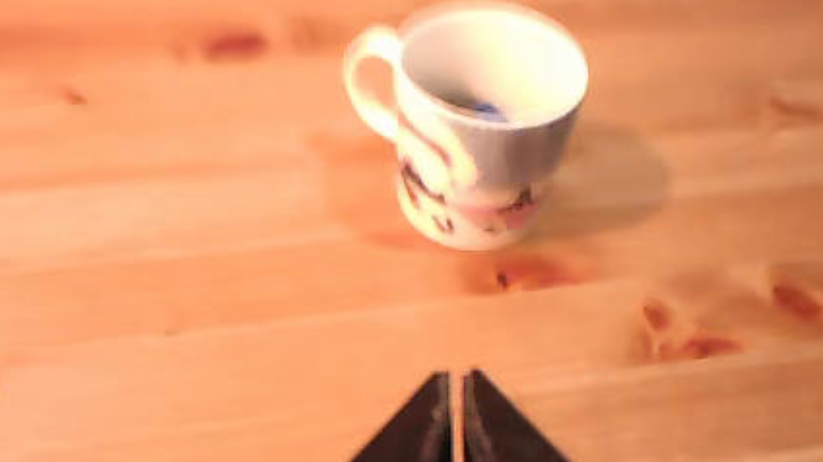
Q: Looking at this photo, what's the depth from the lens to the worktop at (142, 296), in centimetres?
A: I'd say 37.1 centimetres.
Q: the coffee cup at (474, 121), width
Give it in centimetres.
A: 8.8 centimetres
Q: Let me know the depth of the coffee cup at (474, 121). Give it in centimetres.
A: About 34.4 centimetres.
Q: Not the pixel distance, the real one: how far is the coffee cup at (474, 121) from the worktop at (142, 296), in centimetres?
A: Close to 15.8 centimetres.
